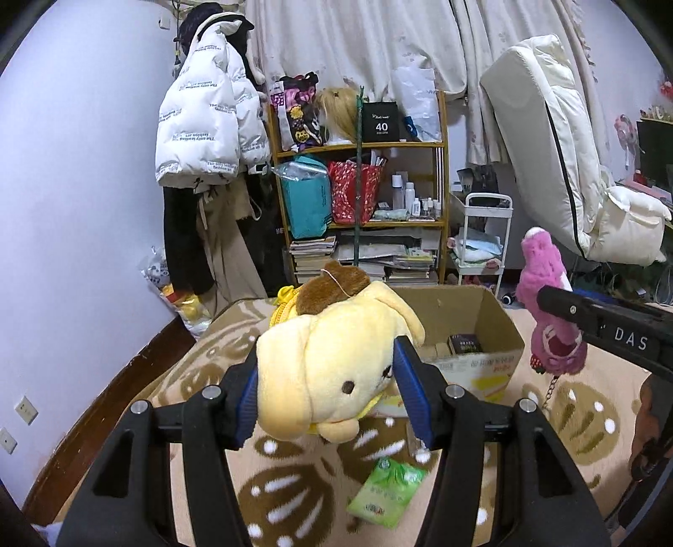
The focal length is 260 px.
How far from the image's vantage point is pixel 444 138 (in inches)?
32.20

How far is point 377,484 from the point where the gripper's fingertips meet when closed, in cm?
18.9

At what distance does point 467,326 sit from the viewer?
37.2 centimetres

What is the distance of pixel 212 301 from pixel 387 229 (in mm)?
825

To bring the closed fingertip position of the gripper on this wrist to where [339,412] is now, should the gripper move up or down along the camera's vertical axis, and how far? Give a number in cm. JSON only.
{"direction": "down", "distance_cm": 2.0}

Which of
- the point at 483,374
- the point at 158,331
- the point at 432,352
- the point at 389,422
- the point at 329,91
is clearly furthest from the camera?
the point at 158,331

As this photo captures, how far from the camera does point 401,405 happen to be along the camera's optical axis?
273mm

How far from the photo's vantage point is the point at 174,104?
0.582m

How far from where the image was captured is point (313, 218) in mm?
1012

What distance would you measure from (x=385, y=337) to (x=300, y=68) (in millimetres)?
1289

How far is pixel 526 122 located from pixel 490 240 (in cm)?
51.4

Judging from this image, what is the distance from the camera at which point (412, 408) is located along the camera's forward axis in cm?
7.8

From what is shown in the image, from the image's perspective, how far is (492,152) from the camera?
2.894ft

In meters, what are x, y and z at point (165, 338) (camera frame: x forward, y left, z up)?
(1.065, 0.832, -0.314)

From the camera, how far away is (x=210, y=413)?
0.062 meters

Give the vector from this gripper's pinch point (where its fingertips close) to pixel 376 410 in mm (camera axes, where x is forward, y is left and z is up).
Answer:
(150, -53, -128)

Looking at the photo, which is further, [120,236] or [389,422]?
[120,236]

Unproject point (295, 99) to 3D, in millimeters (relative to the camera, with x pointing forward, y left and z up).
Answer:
(813, 144, 662)

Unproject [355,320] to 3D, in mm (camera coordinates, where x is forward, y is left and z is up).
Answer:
(104, -9, -19)

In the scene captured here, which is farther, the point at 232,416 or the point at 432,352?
the point at 432,352

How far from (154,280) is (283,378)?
110.8cm

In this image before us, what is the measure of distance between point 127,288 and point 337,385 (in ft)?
3.849

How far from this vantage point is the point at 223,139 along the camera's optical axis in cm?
67.7

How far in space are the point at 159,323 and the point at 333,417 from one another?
1287 mm

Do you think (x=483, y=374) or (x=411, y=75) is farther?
(x=411, y=75)

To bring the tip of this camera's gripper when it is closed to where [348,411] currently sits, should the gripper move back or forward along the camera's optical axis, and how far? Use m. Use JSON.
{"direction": "back", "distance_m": 0.037}

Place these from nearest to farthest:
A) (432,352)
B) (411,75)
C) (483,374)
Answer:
(483,374)
(432,352)
(411,75)
